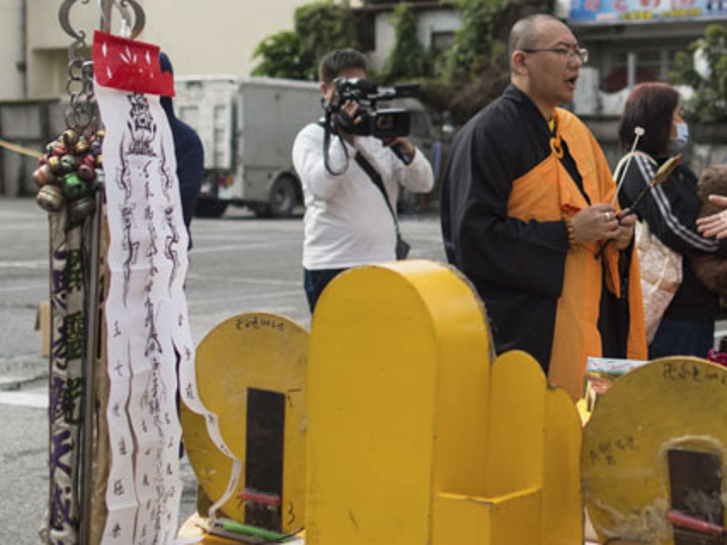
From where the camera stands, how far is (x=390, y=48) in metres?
34.3

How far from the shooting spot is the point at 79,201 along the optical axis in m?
2.96

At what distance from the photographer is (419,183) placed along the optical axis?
7521 millimetres

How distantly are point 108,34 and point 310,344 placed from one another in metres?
0.79

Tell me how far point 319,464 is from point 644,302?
3330 mm

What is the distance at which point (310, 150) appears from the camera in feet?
23.4

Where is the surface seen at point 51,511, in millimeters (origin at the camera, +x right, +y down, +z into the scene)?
(-614, 470, 3012)

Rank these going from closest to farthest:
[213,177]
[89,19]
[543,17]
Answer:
[543,17], [213,177], [89,19]

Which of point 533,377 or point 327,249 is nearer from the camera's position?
point 533,377

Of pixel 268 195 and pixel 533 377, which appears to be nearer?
pixel 533 377

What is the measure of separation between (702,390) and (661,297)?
3.47 meters

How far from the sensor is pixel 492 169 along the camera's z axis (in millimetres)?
4396

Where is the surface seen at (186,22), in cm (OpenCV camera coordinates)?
(-479, -675, 4093)

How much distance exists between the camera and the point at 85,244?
9.86 ft

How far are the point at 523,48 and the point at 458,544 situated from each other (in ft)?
7.33

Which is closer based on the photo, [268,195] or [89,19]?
[268,195]

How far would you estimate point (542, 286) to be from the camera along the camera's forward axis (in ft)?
14.4

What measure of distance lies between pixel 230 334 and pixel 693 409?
3.56 ft

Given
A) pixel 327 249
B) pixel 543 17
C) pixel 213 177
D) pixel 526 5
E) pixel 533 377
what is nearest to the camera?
pixel 533 377

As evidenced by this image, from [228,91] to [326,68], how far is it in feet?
62.0

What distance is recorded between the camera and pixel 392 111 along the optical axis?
698 cm

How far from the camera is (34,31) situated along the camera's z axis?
42.4 meters

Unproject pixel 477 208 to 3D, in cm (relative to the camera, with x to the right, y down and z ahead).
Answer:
(33, -18, 438)
